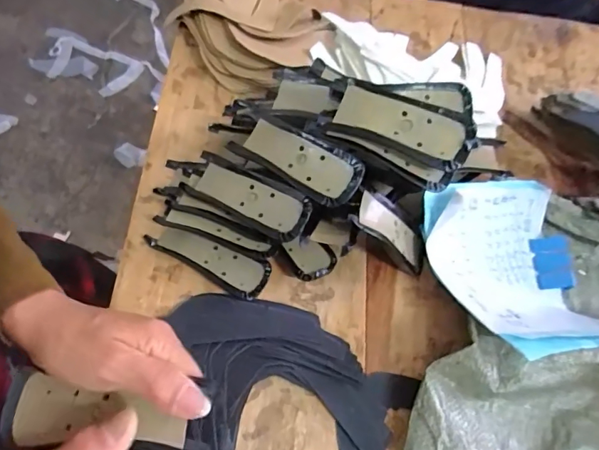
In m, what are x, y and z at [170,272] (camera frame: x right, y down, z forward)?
(-0.122, 0.044, 0.396)

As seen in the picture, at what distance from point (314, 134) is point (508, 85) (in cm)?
33.0

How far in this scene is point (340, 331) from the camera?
418 millimetres

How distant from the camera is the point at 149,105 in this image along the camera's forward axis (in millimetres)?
1355

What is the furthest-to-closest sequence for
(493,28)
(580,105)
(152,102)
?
(152,102) → (493,28) → (580,105)

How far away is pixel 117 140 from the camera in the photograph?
1266mm

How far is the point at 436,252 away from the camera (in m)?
0.451

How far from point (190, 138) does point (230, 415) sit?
0.914ft

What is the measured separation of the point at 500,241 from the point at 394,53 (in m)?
0.236

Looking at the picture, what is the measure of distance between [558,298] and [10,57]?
1.576 m

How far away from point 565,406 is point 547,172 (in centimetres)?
25.5

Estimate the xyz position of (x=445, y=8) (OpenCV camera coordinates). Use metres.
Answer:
(0.179, -0.279, 0.652)

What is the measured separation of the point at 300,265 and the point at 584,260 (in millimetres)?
295

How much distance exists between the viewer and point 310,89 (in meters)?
0.450

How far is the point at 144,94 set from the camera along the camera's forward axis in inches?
53.22

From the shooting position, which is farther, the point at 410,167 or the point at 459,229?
the point at 459,229

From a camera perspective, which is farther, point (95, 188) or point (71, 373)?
point (95, 188)

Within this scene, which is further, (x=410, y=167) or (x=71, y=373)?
(x=410, y=167)

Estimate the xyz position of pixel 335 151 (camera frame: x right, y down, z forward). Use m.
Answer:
(0.026, -0.059, 0.387)

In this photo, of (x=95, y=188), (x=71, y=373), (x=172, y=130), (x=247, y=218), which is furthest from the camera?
(x=95, y=188)

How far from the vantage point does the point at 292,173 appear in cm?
39.0

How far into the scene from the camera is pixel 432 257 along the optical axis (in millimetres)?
449

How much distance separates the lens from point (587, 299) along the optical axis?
1.634 feet
